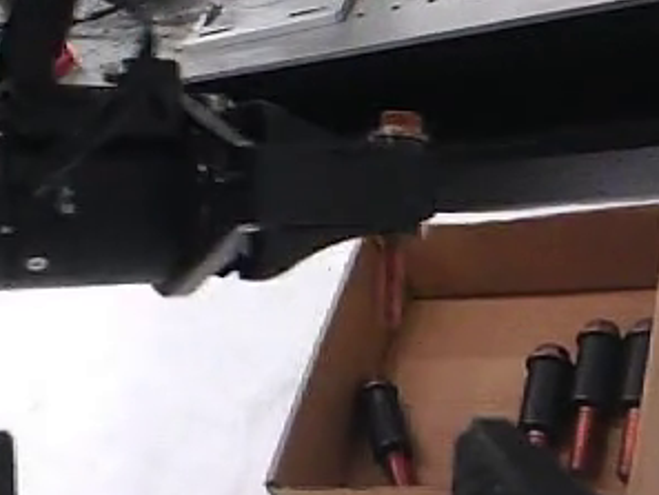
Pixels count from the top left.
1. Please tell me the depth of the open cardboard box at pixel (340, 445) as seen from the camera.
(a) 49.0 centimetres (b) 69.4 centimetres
(a) 49.0 centimetres
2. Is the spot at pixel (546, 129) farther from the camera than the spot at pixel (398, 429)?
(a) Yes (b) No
(a) Yes
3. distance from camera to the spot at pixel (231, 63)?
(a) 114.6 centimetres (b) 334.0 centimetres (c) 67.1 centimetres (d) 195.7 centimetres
(c) 67.1 centimetres
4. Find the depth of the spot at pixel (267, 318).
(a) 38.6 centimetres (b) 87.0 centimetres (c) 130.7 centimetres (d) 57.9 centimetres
(d) 57.9 centimetres
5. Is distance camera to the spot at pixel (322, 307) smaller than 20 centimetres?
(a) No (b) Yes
(a) No
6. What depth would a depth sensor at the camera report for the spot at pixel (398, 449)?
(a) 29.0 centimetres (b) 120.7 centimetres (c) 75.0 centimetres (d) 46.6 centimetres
(d) 46.6 centimetres
